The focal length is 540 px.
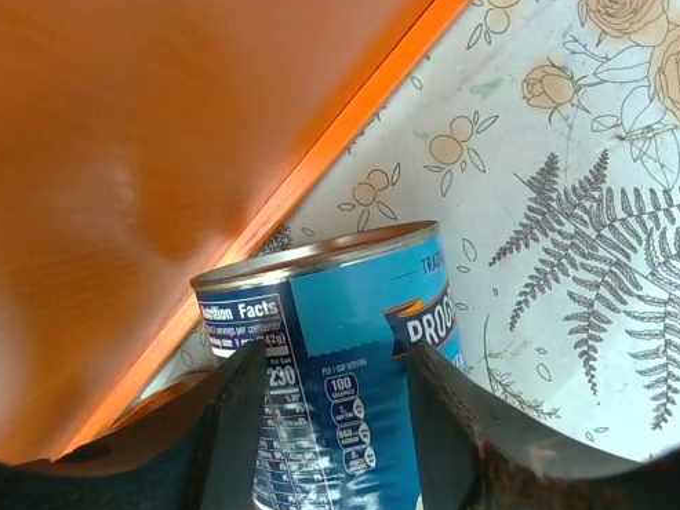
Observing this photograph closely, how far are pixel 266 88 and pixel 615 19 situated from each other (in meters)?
0.142

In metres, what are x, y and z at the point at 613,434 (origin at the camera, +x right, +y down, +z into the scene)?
(0.114, 0.075, 0.220)

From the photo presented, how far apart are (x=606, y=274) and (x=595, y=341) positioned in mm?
27

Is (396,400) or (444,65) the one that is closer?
(396,400)

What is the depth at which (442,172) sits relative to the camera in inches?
8.57

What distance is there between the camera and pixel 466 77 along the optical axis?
212 millimetres

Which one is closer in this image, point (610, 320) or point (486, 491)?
point (486, 491)

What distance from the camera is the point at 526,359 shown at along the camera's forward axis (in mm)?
222

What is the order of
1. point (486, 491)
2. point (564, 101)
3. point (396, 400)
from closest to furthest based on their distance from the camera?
point (486, 491) < point (396, 400) < point (564, 101)

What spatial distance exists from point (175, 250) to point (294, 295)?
0.057m

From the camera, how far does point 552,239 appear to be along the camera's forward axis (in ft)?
0.703

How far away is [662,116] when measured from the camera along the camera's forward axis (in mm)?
203

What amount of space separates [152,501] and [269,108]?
115 millimetres

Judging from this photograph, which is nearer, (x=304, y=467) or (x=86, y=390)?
(x=304, y=467)

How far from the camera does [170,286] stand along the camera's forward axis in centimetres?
19.8

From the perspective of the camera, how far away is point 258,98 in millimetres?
141

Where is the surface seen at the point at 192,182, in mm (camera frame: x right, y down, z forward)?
(-40, -19, 146)

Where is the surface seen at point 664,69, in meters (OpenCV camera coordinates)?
(0.120, -0.069, 0.201)

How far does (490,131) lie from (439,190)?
0.030 m

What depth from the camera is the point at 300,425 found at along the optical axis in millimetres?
144

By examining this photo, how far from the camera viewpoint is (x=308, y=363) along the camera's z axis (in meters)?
0.140

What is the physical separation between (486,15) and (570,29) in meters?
0.032

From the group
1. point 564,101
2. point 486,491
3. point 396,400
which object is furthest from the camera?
point 564,101
